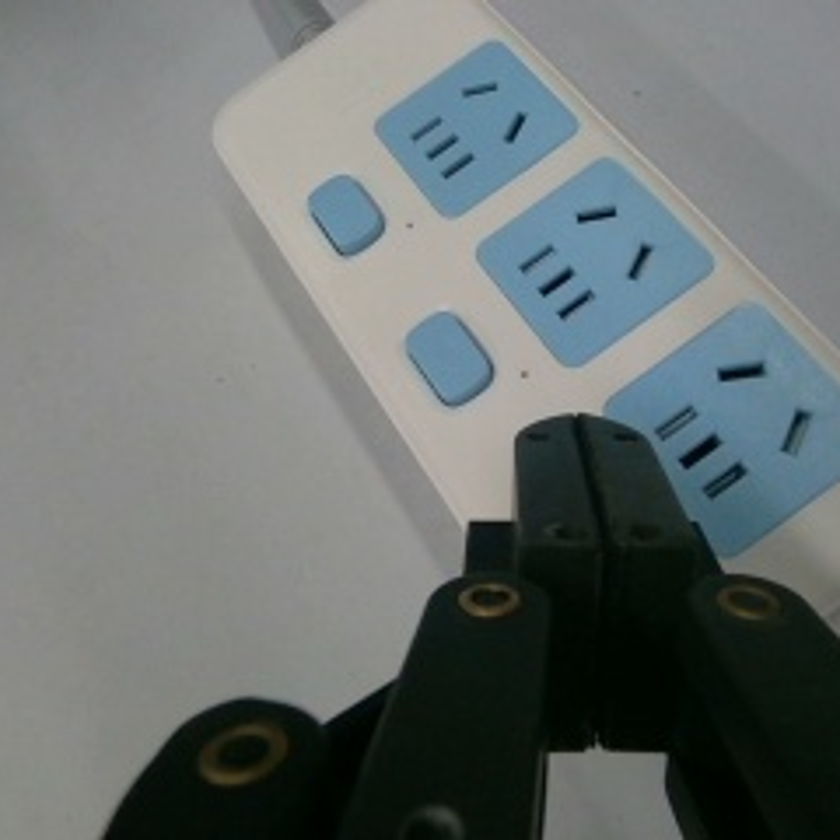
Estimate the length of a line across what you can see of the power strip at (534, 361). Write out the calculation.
True size ≈ 6.9 cm
Opposite edges: (429, 468), (688, 208)
Size in pixels = sqrt((688 - 429)^2 + (468 - 208)^2) = 367 px
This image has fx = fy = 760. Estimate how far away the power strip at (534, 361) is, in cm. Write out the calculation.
Depth = focal length * true size / size in pixels = 760 * 6.9 / 367 = 14.3 cm
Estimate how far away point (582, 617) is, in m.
0.072
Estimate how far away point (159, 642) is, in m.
0.170
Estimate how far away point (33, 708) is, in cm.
17.1
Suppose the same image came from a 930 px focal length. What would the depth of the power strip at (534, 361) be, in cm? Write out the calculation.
Depth = focal length * true size / size in pixels = 930 * 6.9 / 367 = 17.5 cm
